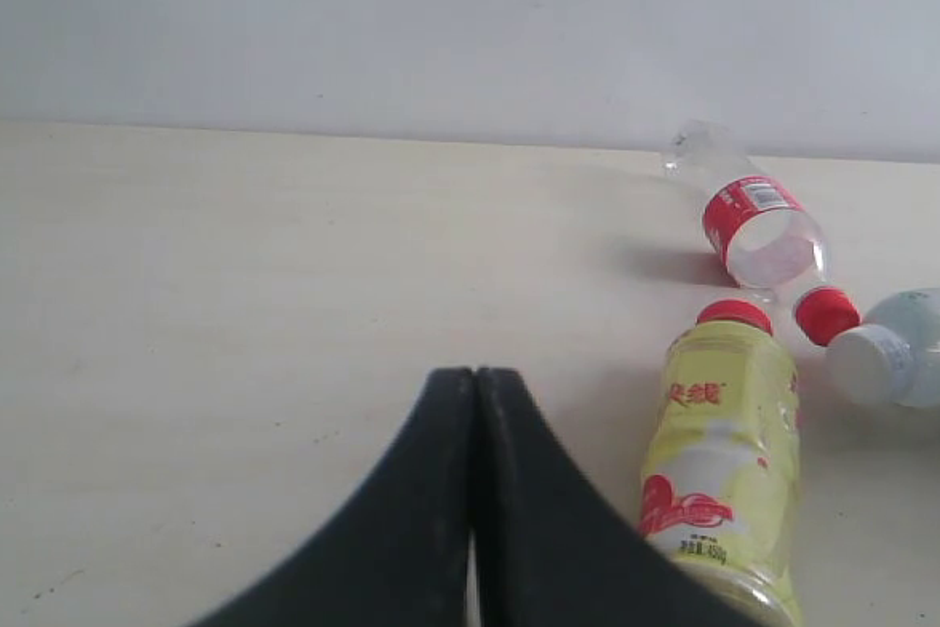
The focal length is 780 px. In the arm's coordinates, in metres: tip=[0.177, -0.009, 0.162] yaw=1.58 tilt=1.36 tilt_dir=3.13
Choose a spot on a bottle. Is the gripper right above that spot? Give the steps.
Bottle: at (720, 475)
Spot straight below the gripper: below the picture
Error right in the picture: about 0.105 m
Error up in the picture: about 0.118 m
Picture right, in the arm's axes = (cos(yaw), sin(yaw)) = (cos(1.58), sin(1.58)) = (-0.009, 1.000)
Picture up, in the arm's axes = (-sin(yaw), cos(yaw)) = (-1.000, -0.009)
Move = error right * picture right + error up * picture up = 0.105 * (-0.009, 1.000) + 0.118 * (-1.000, -0.009) = (-0.119, 0.104) m
Target = tip + move = (0.177, -0.009) + (-0.119, 0.104) = (0.058, 0.095) m
Distance to move = sqrt((-0.119)^2 + 0.104^2) = 0.158 m
Lined up (within 0.02 m)? 0.158 >= 0.02, so no
